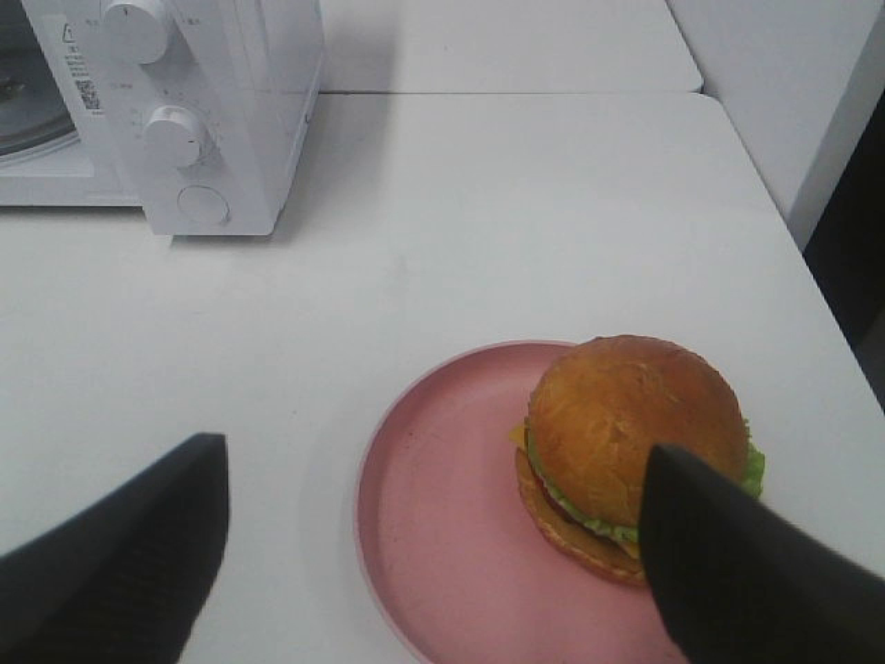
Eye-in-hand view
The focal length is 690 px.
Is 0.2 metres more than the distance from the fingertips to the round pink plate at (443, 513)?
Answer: no
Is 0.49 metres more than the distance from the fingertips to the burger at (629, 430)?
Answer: yes
